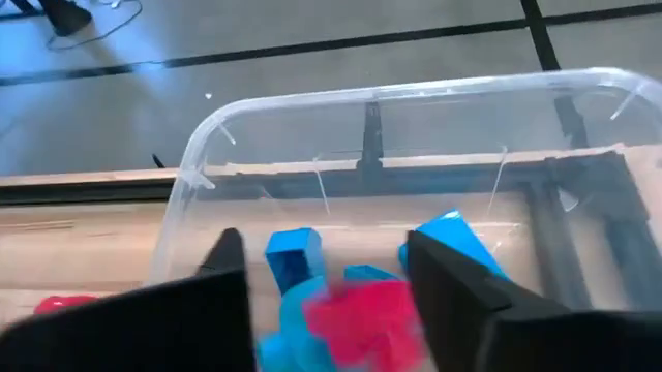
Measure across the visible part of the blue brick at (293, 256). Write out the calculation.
True size: about 4.4 cm
Endpoints: (270, 266), (320, 245)
Apparent size = sqrt((320 - 270)^2 + (266 - 245)^2) = 54 px
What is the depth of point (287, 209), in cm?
33.7
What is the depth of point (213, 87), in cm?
175.6
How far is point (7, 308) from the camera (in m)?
0.34
